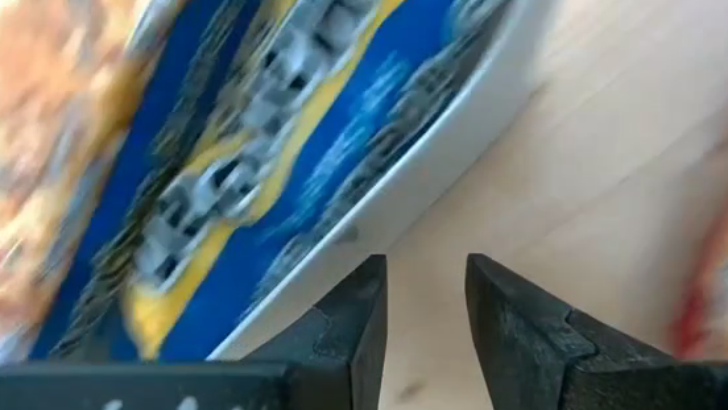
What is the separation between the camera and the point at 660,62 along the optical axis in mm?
114

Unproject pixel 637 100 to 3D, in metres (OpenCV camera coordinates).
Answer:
(0.077, -0.029, 0.115)

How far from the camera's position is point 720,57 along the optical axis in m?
0.11

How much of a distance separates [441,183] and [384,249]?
0.088 ft

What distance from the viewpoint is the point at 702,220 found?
0.10 m

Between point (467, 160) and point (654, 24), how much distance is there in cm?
6.6

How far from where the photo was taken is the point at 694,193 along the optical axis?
0.11m

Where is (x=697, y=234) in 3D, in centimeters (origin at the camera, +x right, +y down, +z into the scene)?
(8.6, 0.8, 10.5)

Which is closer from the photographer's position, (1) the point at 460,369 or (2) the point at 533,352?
(2) the point at 533,352

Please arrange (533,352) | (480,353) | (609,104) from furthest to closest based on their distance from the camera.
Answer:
1. (609,104)
2. (480,353)
3. (533,352)

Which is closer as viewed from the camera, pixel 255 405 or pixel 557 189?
pixel 255 405

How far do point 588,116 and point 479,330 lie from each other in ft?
0.23

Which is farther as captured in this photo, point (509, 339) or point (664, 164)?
point (664, 164)

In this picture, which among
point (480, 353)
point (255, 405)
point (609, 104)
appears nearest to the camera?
point (255, 405)

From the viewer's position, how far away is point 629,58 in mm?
117

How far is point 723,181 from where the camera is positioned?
0.343 ft

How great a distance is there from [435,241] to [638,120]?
66mm

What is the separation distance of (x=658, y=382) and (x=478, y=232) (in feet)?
0.28

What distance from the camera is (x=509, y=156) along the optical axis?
12.4 centimetres

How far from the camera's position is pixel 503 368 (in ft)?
0.26

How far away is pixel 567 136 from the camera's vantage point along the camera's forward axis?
119 millimetres

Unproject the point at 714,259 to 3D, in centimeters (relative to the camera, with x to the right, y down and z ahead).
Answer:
(8.9, 1.4, 10.3)
